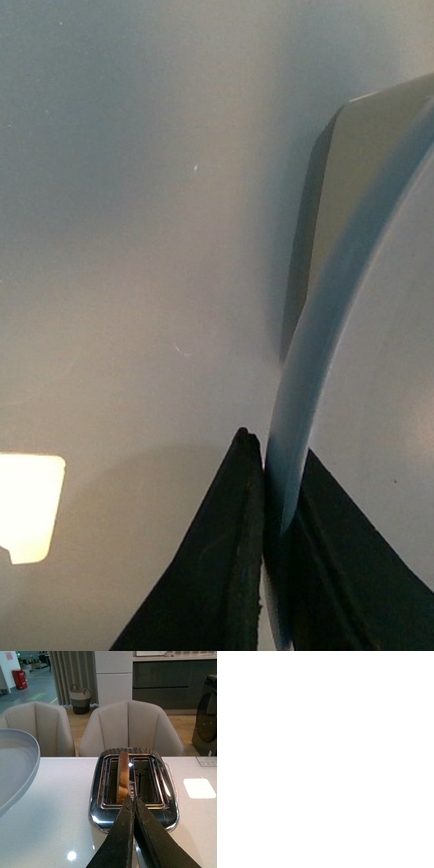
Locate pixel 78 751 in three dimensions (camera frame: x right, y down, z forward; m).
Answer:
(-0.138, -0.037, 0.852)

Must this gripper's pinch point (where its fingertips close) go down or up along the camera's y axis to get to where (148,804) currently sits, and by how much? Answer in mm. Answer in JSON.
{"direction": "down", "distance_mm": 51}

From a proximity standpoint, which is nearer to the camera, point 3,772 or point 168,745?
point 3,772

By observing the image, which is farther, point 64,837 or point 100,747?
point 100,747

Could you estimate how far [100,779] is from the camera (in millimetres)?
360

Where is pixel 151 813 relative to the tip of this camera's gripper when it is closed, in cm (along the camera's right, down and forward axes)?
(0.7, 0.2, -1.7)

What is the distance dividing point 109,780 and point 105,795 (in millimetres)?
47

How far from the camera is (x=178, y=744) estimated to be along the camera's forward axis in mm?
824

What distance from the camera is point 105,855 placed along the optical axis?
0.060 m

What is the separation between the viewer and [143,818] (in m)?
0.079

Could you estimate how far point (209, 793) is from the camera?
1.891ft

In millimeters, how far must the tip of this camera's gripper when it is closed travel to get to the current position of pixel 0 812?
146

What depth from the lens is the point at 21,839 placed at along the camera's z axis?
1.550ft

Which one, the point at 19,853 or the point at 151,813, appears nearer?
the point at 151,813

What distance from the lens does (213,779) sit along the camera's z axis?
2.090ft

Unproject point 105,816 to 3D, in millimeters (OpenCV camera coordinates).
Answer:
(-5, 89, 280)

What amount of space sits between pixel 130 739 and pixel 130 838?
87.2 centimetres

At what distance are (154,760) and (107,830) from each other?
0.209 m

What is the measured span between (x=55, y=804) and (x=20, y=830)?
11.7 centimetres

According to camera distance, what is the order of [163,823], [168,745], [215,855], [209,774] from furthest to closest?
1. [168,745]
2. [209,774]
3. [215,855]
4. [163,823]

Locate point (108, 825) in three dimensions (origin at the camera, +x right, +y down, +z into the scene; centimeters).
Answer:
(0.0, 9.8, 26.8)

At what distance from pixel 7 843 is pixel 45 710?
68.6cm

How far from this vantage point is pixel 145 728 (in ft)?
2.952

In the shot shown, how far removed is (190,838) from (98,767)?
0.980 ft

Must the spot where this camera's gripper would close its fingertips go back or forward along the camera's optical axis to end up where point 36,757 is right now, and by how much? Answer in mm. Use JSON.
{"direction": "forward", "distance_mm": 172}

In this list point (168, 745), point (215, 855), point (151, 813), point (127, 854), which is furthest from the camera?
point (168, 745)

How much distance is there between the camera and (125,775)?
12.60 inches
